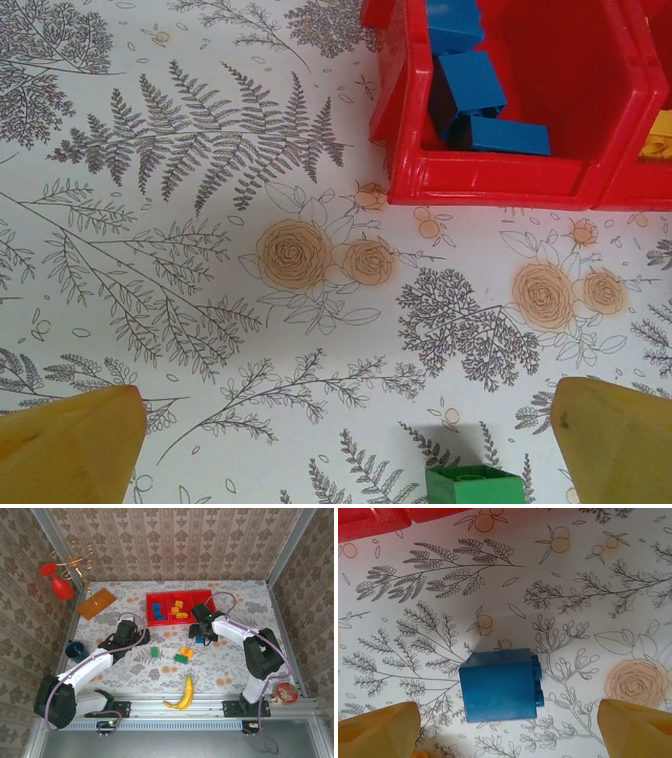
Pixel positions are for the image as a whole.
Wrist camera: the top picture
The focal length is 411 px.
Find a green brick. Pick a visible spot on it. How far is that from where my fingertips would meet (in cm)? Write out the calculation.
Where the fingertips would meet: at (346, 401), depth ≈ 9.4 cm
Green brick: at (475, 486), depth ≈ 16.9 cm
Forward = object depth - fingertip depth = 16.9 - 9.4 = 7.5 cm
Right of the fingertips ≈ 5.5 cm
Down from the fingertips ≈ 6.3 cm
Straight-line distance = sqrt(forward^2 + right^2 + down^2) = sqrt(7.5^2 + 5.5^2 + 6.3^2) = 11.2 cm
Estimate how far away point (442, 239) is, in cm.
23.9
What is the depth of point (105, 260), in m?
0.20
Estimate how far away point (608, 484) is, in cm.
7.6
